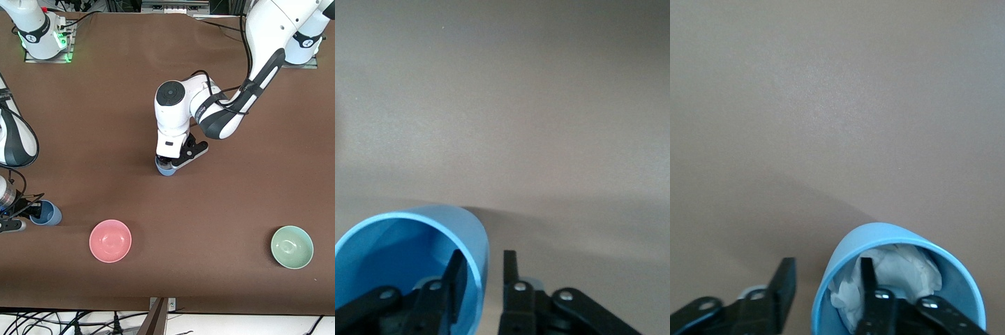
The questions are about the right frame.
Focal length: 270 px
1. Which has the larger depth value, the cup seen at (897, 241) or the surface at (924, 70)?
surface at (924, 70)
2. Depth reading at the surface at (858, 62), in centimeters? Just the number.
22.7
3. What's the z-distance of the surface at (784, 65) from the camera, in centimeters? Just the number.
22.8
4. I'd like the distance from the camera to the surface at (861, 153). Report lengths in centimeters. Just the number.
22.5
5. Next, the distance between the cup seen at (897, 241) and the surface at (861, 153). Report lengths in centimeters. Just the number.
9.5
